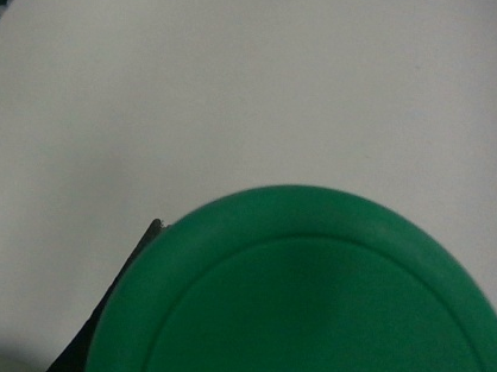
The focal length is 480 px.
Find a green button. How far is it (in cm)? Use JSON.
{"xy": [304, 311], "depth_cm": 7.2}
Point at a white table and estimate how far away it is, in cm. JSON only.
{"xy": [197, 37], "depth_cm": 30.8}
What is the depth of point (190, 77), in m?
0.288
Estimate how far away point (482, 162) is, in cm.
27.3
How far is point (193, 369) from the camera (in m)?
0.069
